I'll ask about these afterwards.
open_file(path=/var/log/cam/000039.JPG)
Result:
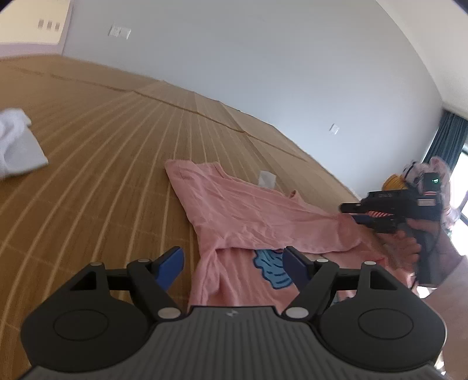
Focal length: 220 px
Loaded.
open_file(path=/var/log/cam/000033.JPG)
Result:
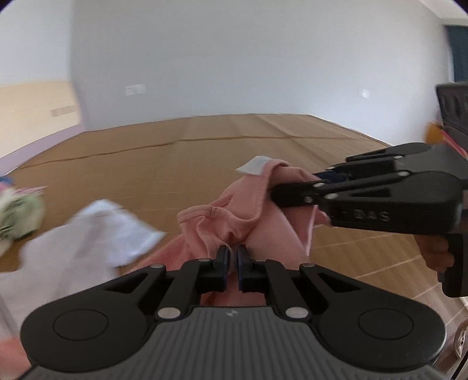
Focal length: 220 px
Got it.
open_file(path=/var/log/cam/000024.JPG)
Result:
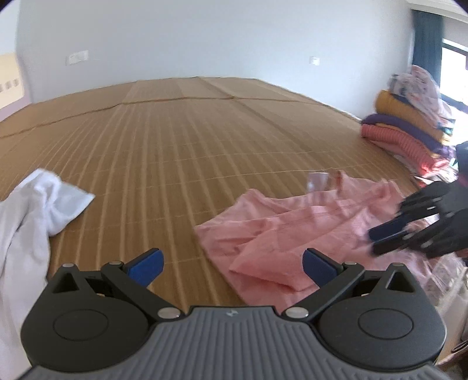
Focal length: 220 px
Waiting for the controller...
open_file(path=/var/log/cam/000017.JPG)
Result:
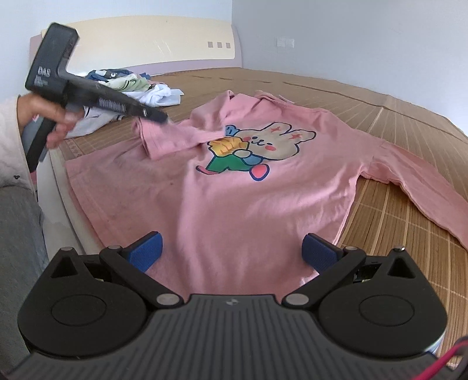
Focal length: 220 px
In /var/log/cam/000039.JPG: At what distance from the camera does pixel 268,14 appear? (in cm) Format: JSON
{"answer_cm": 124.3}

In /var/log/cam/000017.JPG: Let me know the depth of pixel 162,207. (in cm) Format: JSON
{"answer_cm": 19.3}

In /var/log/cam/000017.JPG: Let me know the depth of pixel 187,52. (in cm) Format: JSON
{"answer_cm": 154.1}

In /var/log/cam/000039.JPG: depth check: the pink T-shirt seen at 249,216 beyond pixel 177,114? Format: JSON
{"answer": false}

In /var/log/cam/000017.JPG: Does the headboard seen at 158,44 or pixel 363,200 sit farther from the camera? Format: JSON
{"answer": "headboard seen at 158,44"}

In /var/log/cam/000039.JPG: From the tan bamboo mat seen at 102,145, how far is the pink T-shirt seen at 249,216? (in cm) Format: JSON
{"answer_cm": 22.4}

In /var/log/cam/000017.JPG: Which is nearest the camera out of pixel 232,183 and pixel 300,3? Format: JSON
{"answer": "pixel 232,183"}

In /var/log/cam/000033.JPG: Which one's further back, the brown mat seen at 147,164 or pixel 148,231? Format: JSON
{"answer": "brown mat seen at 147,164"}

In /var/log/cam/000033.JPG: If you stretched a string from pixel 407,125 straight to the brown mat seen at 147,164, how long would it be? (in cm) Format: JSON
{"answer_cm": 258.4}

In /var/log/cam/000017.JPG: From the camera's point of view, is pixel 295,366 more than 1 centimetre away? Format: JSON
{"answer": true}

